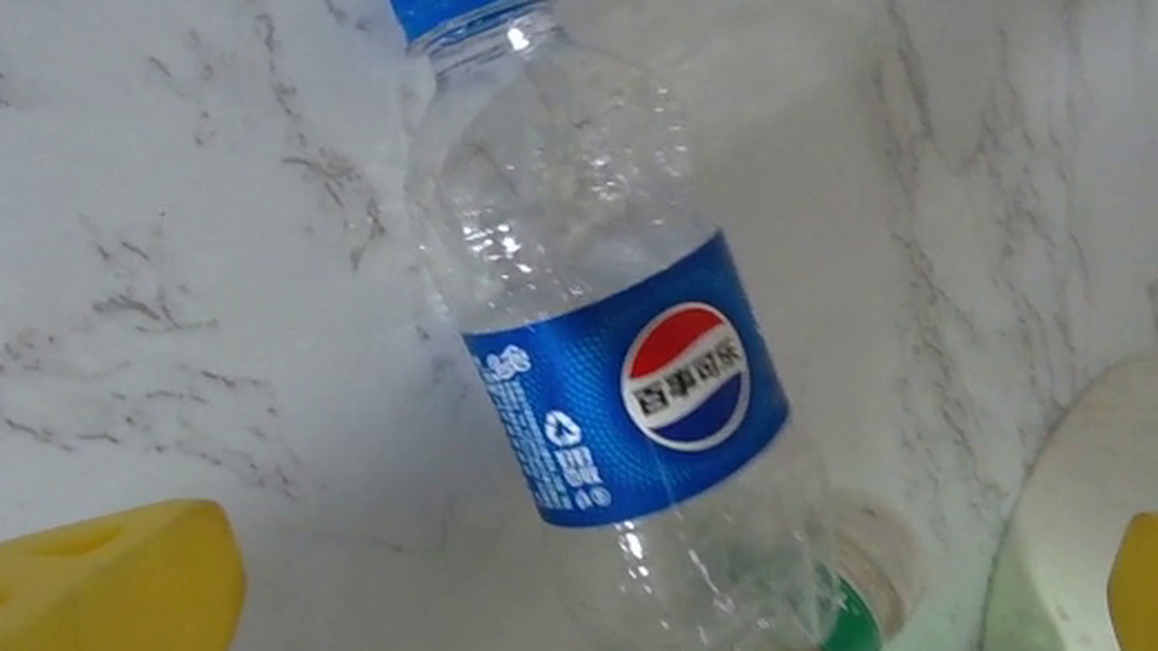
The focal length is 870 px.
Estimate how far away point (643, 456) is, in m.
0.155
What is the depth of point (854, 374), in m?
0.271
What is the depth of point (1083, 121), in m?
0.338
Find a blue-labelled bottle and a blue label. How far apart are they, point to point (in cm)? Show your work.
Blue-labelled bottle: at (592, 289), depth ≈ 15.1 cm
Blue label: at (636, 396), depth ≈ 15.4 cm
Difference in the image plane ≈ 2.0 cm
Depth difference = 15.4 − 15.1 = 0.3 cm
Straight-line distance = √(difference in the image plane² + depth difference²) = √(2.0² + 0.3²) = 2.0 cm
